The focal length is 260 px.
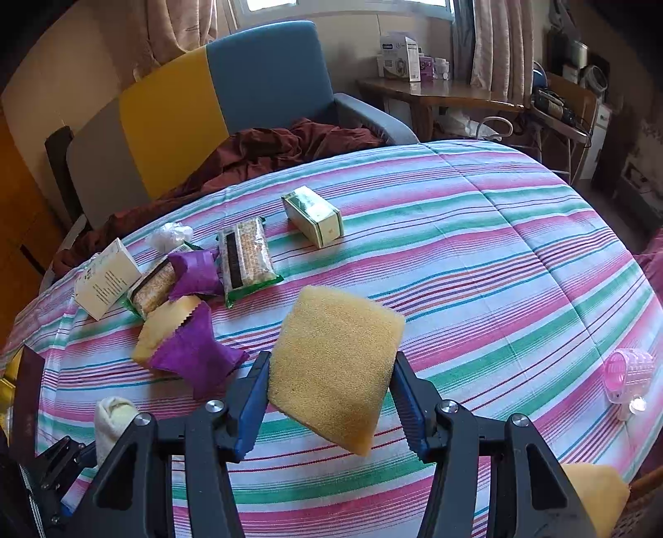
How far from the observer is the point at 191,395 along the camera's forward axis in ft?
0.549

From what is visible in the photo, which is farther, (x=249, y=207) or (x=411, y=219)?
(x=249, y=207)

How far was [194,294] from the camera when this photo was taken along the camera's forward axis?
0.207m

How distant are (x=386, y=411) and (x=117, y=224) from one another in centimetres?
52.9

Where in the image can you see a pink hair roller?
(627, 374)

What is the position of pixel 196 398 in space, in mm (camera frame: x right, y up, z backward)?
(-102, -84, -163)

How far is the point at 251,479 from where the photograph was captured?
124 millimetres

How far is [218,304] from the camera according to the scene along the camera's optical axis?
0.221 meters

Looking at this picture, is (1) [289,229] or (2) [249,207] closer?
(1) [289,229]

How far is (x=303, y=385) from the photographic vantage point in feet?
0.334

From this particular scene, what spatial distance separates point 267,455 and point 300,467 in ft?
0.074

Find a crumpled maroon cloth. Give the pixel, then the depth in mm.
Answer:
(269, 153), 488 mm

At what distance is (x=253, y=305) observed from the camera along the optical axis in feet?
0.701

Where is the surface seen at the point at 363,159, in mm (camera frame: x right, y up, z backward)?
(51, 197, -347)

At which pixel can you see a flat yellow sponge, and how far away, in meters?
(336,364), 0.105 meters

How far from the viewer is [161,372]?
182 millimetres

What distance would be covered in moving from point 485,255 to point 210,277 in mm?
257

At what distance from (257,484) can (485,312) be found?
206mm

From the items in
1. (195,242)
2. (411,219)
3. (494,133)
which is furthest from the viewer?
(494,133)

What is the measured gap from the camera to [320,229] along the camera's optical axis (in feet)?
0.751
